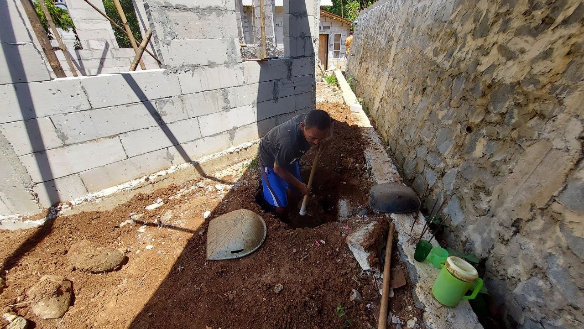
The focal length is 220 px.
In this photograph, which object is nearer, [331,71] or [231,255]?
[231,255]

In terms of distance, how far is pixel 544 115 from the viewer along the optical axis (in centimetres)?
144

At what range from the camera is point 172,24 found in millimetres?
2965

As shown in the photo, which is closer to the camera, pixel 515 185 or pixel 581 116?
pixel 581 116

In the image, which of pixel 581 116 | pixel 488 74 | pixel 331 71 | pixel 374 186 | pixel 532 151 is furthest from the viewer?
pixel 331 71

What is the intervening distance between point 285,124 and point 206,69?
5.63ft

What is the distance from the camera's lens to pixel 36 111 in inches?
94.9

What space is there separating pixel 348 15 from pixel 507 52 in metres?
21.3

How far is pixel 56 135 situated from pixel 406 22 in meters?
5.69

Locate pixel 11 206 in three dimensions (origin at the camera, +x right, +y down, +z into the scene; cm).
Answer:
(-324, 49, 255)

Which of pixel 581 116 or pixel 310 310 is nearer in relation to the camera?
pixel 581 116

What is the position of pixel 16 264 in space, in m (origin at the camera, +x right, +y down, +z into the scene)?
(-2.89, 1.05, 2.31)

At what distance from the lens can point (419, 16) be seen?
352 cm

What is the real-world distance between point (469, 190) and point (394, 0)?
5578 mm

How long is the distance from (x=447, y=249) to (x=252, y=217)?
78.6 inches

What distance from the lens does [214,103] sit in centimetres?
368

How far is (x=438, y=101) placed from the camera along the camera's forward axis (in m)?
2.61

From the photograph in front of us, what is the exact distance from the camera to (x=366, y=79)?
713 cm

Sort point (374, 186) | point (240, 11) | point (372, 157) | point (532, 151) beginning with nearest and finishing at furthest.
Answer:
point (532, 151) → point (374, 186) → point (372, 157) → point (240, 11)

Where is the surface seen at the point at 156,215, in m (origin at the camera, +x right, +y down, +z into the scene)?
(-1.92, 0.72, 3.12)

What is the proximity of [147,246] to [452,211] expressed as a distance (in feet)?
11.3

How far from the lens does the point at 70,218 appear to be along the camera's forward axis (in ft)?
9.25

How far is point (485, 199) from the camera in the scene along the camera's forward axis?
1839 mm
